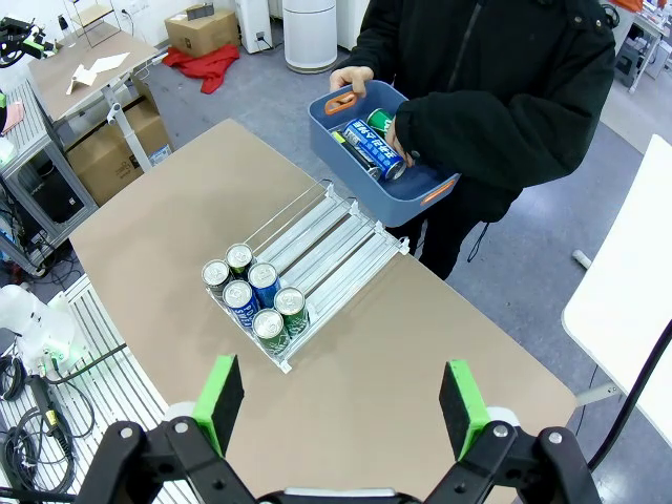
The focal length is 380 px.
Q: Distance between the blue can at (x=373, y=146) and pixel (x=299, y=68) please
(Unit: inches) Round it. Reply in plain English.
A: Roughly 86 in in a straight line.
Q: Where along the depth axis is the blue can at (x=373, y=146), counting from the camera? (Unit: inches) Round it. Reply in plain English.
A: 26 in, roughly.
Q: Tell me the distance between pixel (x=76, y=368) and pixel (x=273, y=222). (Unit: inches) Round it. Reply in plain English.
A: That's roughly 26 in.
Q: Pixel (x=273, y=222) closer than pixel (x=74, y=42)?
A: yes
